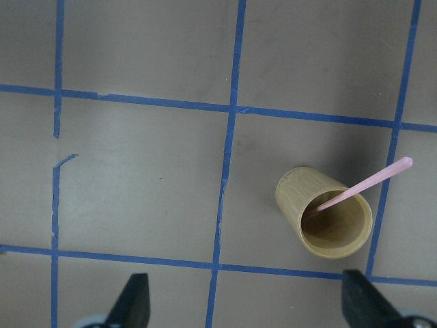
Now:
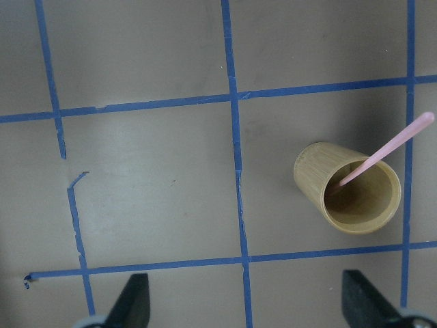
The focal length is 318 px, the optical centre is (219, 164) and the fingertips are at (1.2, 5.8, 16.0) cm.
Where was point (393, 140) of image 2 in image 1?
[372, 177]
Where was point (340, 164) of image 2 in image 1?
[321, 190]
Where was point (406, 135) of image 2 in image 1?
[385, 175]
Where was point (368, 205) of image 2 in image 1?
[340, 233]
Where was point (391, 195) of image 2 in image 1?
[362, 227]
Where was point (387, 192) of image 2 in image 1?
[359, 224]
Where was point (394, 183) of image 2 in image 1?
[367, 216]
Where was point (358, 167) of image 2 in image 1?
[337, 196]
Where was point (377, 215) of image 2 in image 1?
[347, 244]
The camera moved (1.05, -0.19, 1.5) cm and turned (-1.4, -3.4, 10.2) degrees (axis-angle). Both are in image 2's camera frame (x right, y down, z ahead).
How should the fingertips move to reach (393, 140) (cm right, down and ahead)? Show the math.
Match in image 1: (372, 177)
Lens distortion: small
Without the rotation = (372, 177) rotated by (1.4, 3.4, -10.2) degrees = (395, 140)
Parallax in x = 395 − 393 = 2 px, too small to triangulate
Depth by eye ≈ 26.2 cm
Right of the camera = (x − centre x) × depth / focal length = (393 − 219) × 26.2 / 318 = 14.3 cm
Down from the camera = (y − centre y) × depth / focal length = (140 − 164) × 26.2 / 318 = -2.0 cm
Offset = (right, down, depth) − fingertips = (14.3, -2.0, 26.2) − (1.2, 5.8, 16.0) = (13.1, -7.8, 10.2) cm
Between the fingers? no
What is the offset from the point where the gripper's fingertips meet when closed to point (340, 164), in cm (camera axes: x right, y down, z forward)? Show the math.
Match in image 1: (321, 190)
Lens distortion: small
Without the rotation = (321, 190) rotated by (1.4, 3.4, -10.2) degrees = (344, 162)
Parallax in x = 344 − 340 = 4 px, too small to triangulate
Depth by eye ≈ 32.0 cm
Right of the camera = (x − centre x) × depth / focal length = (340 − 219) × 32.0 / 318 = 12.2 cm
Down from the camera = (y − centre y) × depth / focal length = (164 − 164) × 32.0 / 318 = 0.0 cm
Offset = (right, down, depth) − fingertips = (12.2, 0.0, 32.0) − (1.2, 5.8, 16.0) = (11.0, -5.8, 16.0) cm
Between the fingers? no
